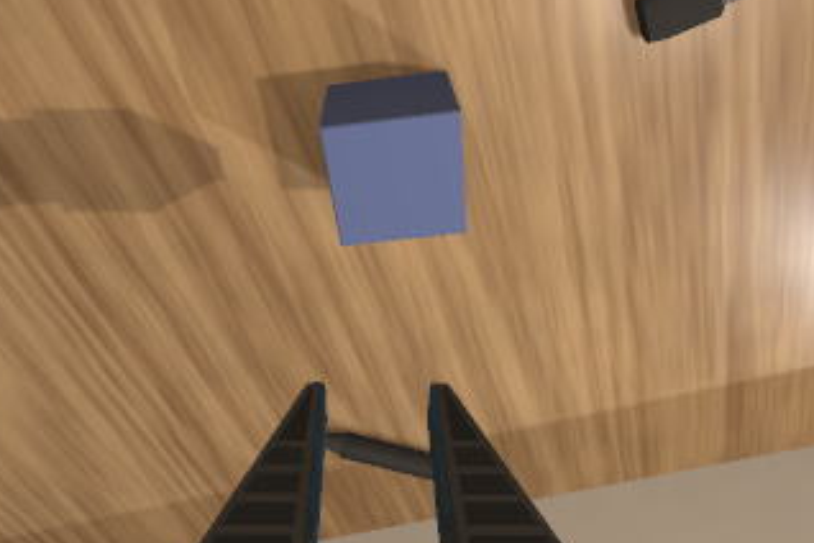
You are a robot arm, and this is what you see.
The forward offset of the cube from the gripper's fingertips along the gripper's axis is 84 millimetres.
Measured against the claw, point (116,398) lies left.
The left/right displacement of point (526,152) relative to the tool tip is 62 millimetres to the right.
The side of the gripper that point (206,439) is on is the left.
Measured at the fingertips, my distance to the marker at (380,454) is 202 millimetres.
